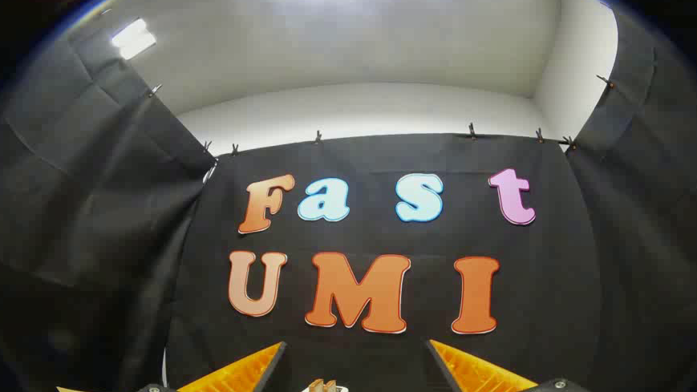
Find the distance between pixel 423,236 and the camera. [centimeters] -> 87
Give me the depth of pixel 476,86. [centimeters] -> 222
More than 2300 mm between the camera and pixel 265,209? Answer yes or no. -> no
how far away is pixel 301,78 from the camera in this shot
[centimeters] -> 248
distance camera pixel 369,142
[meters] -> 1.28
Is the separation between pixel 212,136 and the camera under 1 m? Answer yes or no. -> no
